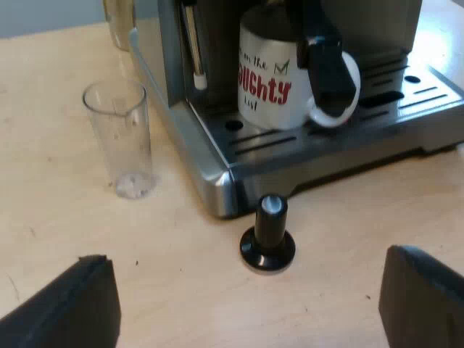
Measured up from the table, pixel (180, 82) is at 0.074m.
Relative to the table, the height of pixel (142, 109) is 0.102m.
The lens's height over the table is 0.330m.
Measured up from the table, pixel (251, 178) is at 0.049m.
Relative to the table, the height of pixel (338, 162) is 0.036m.
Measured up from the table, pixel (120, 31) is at 0.031m.
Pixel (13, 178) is 0.000m above the table.
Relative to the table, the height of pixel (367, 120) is 0.055m.
